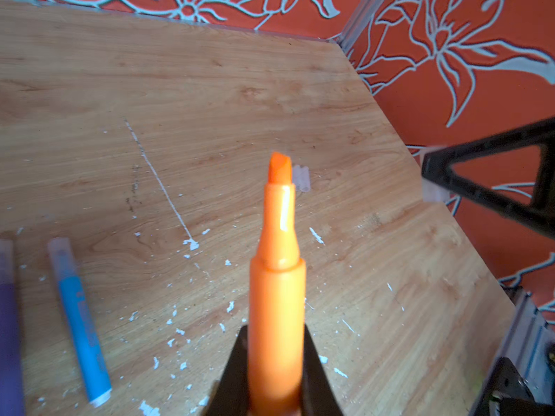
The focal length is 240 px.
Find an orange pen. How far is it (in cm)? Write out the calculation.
Pixel: (278, 265)
Edges: (250, 286), (305, 288)
Size in the image = sqrt((305 - 250)**2 + (288 - 286)**2) = 55 px
Actual size ~ 1.4 cm
Distance = focal length * actual size / size in the image = 240 * 1.4 / 55 = 6.1 cm
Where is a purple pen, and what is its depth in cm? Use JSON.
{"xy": [1, 304], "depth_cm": 18.3}
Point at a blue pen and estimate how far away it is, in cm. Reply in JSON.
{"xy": [86, 343], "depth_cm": 19.2}
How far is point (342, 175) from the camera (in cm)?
43.0
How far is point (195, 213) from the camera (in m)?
0.287
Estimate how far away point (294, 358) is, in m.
0.063
